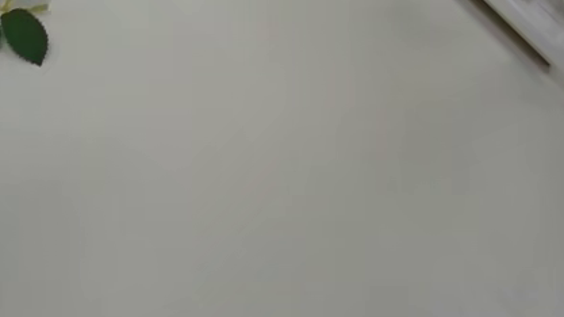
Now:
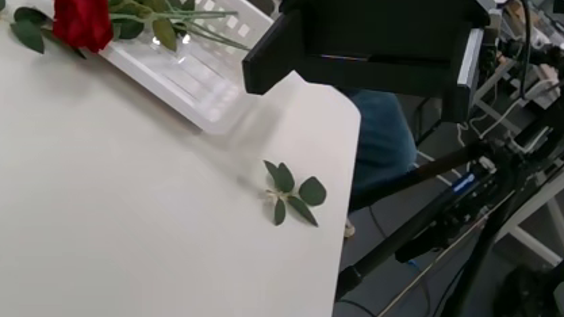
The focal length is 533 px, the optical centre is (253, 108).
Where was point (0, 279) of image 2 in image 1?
[427, 147]
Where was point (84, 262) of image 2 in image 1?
[481, 154]
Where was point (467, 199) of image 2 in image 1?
out of view
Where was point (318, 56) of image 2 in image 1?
out of view
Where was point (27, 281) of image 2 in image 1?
[445, 155]
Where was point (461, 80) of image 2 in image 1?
out of view
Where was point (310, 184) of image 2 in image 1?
out of view
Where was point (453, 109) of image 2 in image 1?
out of view
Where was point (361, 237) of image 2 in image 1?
out of view
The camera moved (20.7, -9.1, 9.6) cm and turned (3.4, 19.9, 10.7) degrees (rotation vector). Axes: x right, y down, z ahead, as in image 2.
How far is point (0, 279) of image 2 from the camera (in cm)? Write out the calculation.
Same point in image 1: (427, 147)
Lens distortion: small
With the camera's turn undone = (427, 147) rotated by (-3.4, -19.9, -10.7) degrees = (244, 162)
Parallax in x = 244 − 0 = 244 px
Pixels from centre = 244 − 253 = -9 px
Depth = (focal length × move right − pixels from centre × move ahead) / parallax = (533 × 20.7 − (-9) × 9.6) / 244 = (11033.1 − (-86.4)) / 244 = 11119.5 / 244 = 45.6 cm
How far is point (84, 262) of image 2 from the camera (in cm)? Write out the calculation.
Same point in image 1: (481, 154)
Lens distortion: small
With the camera's turn undone = (481, 154) rotated by (-3.4, -19.9, -10.7) degrees = (292, 158)
Parallax in x = 292 − 84 = 208 px
Pixels from centre = 292 − 253 = 39 px
Depth = (focal length × move right − pixels from centre × move ahead) / parallax = (533 × 20.7 − 39 × 9.6) / 208 = (11033.1 − 374.4) / 208 = 10658.7 / 208 = 51.2 cm
